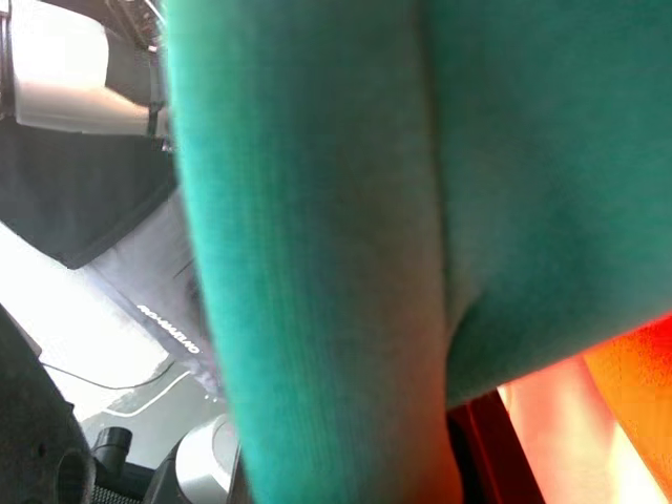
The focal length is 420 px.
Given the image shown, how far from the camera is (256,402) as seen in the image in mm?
58

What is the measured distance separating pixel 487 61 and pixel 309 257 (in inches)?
1.45

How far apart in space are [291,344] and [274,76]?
0.111 ft

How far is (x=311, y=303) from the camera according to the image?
0.054m

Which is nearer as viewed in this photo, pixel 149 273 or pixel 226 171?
pixel 226 171

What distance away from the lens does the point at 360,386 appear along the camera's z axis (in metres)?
0.057

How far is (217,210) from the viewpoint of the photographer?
0.180ft

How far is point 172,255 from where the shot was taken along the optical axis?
0.677 m

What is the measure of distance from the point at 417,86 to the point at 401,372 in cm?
3.9

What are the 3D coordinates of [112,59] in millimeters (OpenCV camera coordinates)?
(-135, -119, 254)

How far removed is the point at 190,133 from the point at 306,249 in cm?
2.1

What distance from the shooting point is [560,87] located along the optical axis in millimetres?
59

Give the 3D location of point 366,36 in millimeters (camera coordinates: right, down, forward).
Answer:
(4, -26, 50)

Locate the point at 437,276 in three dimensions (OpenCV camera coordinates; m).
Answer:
(0.016, 0.004, 0.061)

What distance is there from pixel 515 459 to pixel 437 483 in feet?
0.055

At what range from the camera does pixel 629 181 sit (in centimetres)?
6.1

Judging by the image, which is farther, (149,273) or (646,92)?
(149,273)

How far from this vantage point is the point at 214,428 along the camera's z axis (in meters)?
0.353

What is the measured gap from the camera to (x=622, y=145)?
0.061 m

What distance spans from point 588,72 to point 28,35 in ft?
0.916
